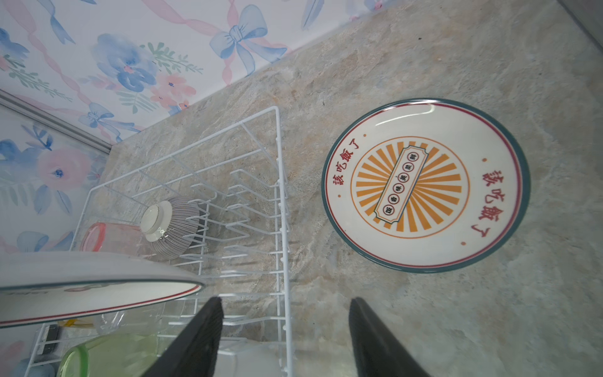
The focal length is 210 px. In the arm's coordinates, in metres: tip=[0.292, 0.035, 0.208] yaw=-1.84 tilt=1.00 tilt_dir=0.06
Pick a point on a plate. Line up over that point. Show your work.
Plate: at (426, 173)
Where the gripper would land: (357, 302)
Error right in the picture ≈ 0.104 m
Error up in the picture ≈ 0.128 m
Picture right, in the arm's axes = (cos(yaw), sin(yaw)) = (cos(-1.84), sin(-1.84)) = (-0.266, -0.964)
Picture up, in the arm's axes = (-sin(yaw), cos(yaw)) = (0.964, -0.266)
Move = error right × picture right + error up × picture up = 0.104 × (-0.266, -0.964) + 0.128 × (0.964, -0.266) = (0.096, -0.134) m
Target = tip + move = (0.292, 0.035) + (0.096, -0.134) = (0.388, -0.099) m
Distance to move = √(0.096² + (-0.134)²) = 0.165 m
Lined up before the move (within 0.02 m)? 0.165 ≥ 0.02, so no
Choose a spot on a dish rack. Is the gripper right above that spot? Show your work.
Dish rack: at (227, 172)
Where the gripper would land: (357, 302)
Error right in the picture ≈ -0.227 m
Error up in the picture ≈ 0.228 m
Picture right, in the arm's axes = (cos(yaw), sin(yaw)) = (cos(-1.84), sin(-1.84)) = (-0.266, -0.964)
Picture up, in the arm's axes = (-sin(yaw), cos(yaw)) = (0.964, -0.266)
Move = error right × picture right + error up × picture up = -0.227 × (-0.266, -0.964) + 0.228 × (0.964, -0.266) = (0.280, 0.158) m
Target = tip + move = (0.292, 0.035) + (0.280, 0.158) = (0.572, 0.193) m
Distance to move = √(0.280² + 0.158²) = 0.322 m
Lined up (within 0.02 m)? 0.322 ≥ 0.02, so no
